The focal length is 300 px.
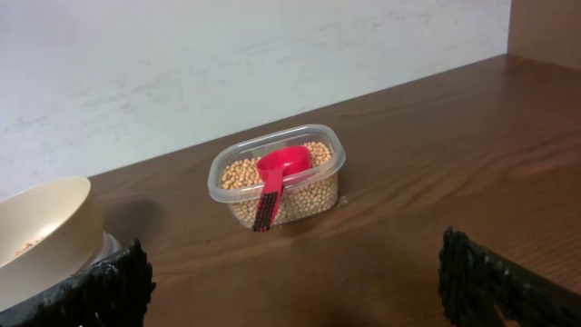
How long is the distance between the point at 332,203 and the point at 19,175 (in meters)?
0.644

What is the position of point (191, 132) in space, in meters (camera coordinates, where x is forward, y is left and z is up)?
(0.599, 0.197, 0.061)

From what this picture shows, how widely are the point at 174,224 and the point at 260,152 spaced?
0.158 metres

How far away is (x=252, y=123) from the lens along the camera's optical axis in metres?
0.609

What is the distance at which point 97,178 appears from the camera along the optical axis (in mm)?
607

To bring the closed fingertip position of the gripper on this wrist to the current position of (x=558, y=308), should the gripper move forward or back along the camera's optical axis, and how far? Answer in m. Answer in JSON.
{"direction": "back", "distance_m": 0.042}

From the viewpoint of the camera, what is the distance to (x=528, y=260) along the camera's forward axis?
0.243m

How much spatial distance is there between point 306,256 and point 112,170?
0.505 m

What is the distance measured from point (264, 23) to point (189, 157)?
0.940 feet

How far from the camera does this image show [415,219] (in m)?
0.309

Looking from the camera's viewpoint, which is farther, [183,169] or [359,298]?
[183,169]

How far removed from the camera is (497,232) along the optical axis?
27.2 cm

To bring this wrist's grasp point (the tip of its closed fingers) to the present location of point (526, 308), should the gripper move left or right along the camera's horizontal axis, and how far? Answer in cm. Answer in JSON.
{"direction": "right", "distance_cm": 4.8}

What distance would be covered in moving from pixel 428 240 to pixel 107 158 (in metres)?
0.603

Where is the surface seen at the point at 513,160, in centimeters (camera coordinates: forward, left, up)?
(34.4, -26.6, 0.2)

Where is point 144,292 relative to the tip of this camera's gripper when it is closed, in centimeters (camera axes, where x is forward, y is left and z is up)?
(0.0, 4.6, -0.8)

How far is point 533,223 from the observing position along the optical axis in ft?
0.882

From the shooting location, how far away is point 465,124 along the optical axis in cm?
43.1

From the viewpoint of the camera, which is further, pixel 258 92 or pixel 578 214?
pixel 258 92

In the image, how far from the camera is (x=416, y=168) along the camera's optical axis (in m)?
0.378

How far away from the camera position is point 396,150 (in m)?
0.423

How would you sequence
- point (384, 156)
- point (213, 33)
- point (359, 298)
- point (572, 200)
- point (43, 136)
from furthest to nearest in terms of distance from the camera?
point (43, 136) > point (213, 33) > point (384, 156) > point (572, 200) > point (359, 298)

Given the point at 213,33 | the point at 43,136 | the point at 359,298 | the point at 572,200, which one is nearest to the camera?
the point at 359,298

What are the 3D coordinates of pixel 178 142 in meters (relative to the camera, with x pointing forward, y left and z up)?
(0.605, 0.225, 0.041)

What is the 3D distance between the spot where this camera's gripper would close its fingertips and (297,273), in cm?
21.0

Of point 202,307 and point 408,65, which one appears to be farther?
point 408,65

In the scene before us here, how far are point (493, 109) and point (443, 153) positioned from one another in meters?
0.143
